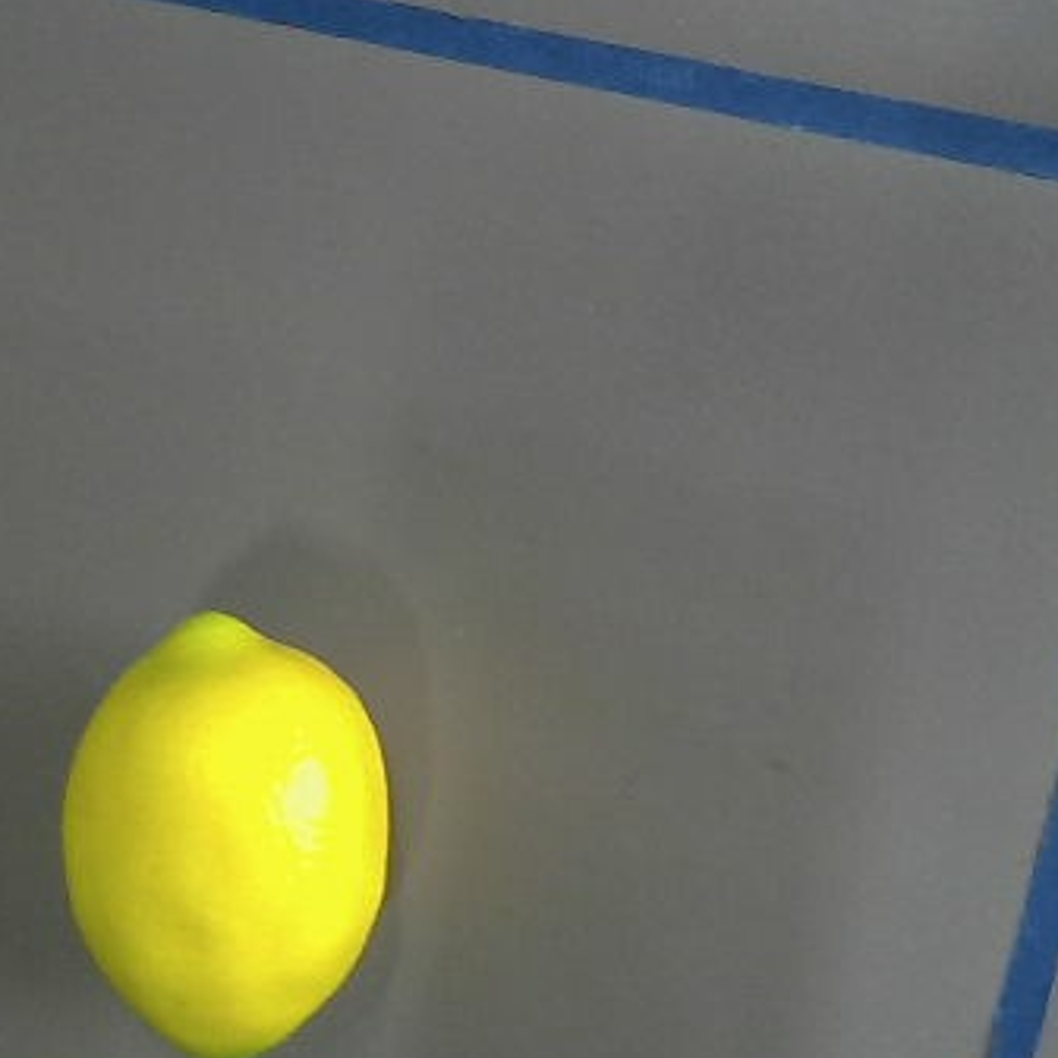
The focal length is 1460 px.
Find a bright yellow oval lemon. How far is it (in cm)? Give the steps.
Position in the image: (231, 776)
Edges: (99, 963), (360, 702)
Apparent span = sqrt((360 - 99)**2 + (963 - 702)**2) = 369 px
True span ~ 7.2 cm
Distance = focal length * true span / apparent span = 1460 * 7.2 / 369 = 28.5 cm
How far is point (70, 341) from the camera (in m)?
0.344
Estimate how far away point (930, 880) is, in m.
0.311
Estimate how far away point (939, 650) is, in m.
0.308
